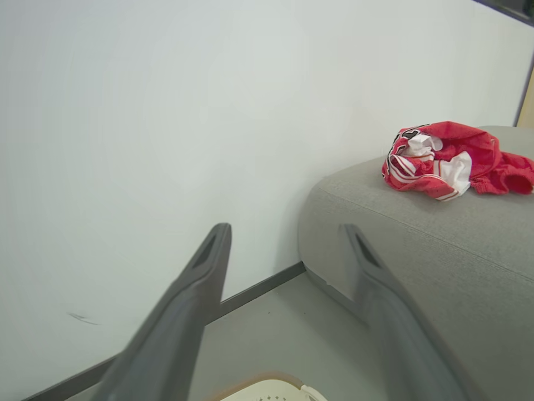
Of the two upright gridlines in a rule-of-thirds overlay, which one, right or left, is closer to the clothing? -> right
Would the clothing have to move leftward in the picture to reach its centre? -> yes
